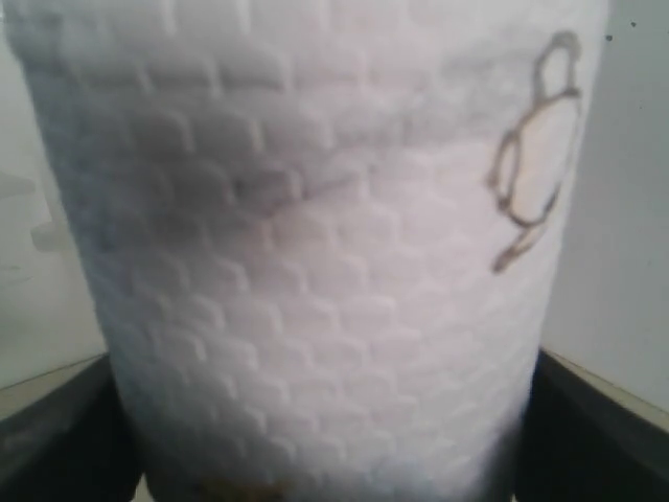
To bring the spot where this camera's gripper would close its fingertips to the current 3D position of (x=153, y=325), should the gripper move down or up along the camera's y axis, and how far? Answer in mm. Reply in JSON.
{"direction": "up", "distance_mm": 19}

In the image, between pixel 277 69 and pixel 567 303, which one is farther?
pixel 567 303

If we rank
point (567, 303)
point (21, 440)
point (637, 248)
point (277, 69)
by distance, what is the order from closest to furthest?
point (277, 69)
point (21, 440)
point (637, 248)
point (567, 303)

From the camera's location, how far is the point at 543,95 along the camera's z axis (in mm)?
60

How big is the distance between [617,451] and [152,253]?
68mm

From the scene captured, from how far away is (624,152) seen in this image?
0.55 m

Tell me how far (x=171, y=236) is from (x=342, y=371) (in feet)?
0.09

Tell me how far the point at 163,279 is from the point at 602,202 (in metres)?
0.62

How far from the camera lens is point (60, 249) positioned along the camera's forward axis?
0.71 meters

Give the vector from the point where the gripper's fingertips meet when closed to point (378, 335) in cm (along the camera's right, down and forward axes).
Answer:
(0.6, -1.9, -5.5)

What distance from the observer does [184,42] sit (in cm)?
5.1

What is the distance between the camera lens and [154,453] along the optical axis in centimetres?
8.2

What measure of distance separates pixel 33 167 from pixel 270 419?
0.71m

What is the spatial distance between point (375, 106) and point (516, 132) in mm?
19

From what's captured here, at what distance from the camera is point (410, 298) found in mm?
65

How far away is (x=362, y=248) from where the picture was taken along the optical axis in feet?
0.20

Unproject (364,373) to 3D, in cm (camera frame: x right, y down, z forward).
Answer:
(0.4, 1.9, 6.7)

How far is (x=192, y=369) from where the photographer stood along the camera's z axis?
2.69 inches

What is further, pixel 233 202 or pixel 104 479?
pixel 104 479

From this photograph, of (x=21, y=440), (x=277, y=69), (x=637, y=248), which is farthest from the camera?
(x=637, y=248)

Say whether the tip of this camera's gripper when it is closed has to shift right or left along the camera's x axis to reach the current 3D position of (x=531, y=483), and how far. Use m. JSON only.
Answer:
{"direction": "right", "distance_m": 0.037}

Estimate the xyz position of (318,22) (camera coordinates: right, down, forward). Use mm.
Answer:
(-1, -20, 50)

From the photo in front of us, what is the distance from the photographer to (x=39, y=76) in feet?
0.19

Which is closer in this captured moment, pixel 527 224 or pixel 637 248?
pixel 527 224

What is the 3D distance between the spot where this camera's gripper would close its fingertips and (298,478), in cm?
4.8

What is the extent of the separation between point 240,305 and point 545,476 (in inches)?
2.53

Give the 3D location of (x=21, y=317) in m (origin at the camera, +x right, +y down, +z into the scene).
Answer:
(-0.425, 0.119, 0.711)
